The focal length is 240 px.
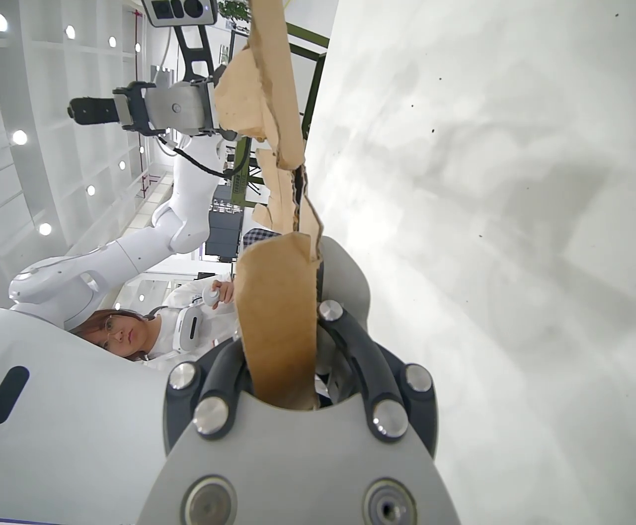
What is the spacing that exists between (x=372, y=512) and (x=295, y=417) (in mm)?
25

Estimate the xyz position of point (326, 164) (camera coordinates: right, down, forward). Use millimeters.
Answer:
(31, -189, 498)

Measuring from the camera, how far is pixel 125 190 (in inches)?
215.59

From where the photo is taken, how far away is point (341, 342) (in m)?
0.082

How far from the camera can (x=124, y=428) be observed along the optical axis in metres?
0.302

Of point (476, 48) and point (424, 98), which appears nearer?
point (476, 48)

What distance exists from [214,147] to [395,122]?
25.7 cm

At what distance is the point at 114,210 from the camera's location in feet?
16.589

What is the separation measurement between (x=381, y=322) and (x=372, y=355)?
0.256 metres

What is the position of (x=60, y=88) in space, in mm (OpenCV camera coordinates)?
(-3945, -2625, 3317)

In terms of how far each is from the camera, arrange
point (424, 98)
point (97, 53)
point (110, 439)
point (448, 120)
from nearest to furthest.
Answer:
point (448, 120) → point (424, 98) → point (110, 439) → point (97, 53)

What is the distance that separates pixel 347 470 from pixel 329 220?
1.455 ft

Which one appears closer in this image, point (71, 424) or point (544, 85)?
point (544, 85)

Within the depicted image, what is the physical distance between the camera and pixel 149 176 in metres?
6.064

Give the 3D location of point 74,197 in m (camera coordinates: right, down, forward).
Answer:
(-4.210, -1.024, 3.984)

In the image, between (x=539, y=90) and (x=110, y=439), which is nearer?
(x=539, y=90)

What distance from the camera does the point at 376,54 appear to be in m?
0.337

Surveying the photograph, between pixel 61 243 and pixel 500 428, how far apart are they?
5727mm

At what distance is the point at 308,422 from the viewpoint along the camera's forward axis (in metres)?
0.058

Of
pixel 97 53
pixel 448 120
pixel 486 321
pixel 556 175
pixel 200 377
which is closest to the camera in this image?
pixel 200 377

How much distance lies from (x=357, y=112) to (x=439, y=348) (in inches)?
14.27

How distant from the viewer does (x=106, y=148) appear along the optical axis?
4629 millimetres

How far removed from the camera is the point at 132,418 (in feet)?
1.032
